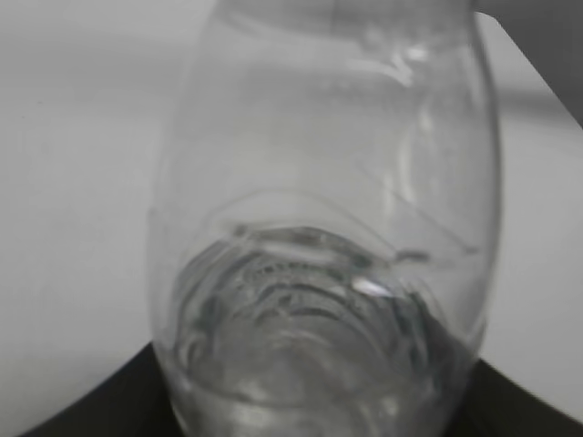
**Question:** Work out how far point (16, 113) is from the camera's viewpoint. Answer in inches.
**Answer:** 9.7 in

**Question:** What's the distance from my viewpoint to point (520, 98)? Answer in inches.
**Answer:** 14.2 in

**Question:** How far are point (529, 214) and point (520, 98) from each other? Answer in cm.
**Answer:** 14.5 cm

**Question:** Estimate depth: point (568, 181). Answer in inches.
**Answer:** 11.4 in

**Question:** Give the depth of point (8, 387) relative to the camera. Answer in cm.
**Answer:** 14.9 cm

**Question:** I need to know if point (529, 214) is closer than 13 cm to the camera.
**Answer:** No

